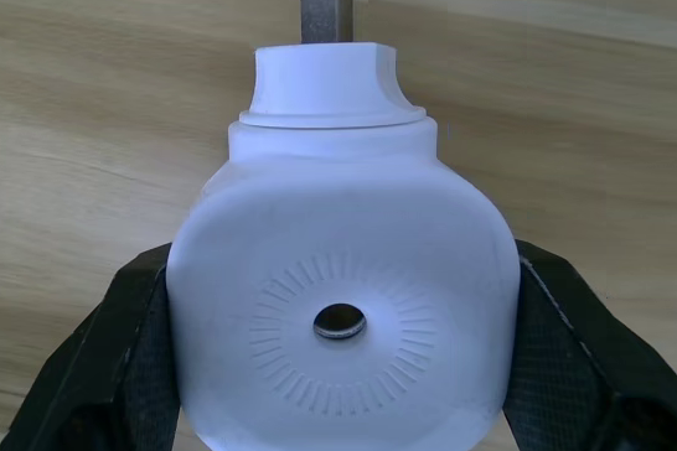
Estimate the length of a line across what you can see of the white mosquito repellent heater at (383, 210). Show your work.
True size ≈ 4.7 cm
Edge pixels: (192, 210), (496, 210)
Size in the image = 496 − 192 = 304 px
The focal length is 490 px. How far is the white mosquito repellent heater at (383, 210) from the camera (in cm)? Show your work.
Distance = focal length × true size ÷ size in the image = 490 × 4.7 ÷ 304 = 7.6 cm
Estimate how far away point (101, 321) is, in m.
0.069
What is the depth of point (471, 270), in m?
0.074
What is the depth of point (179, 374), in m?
0.083
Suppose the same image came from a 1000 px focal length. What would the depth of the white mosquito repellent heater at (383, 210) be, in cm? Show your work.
Distance = focal length × true size ÷ size in the image = 1000 × 4.7 ÷ 304 = 15.5 cm
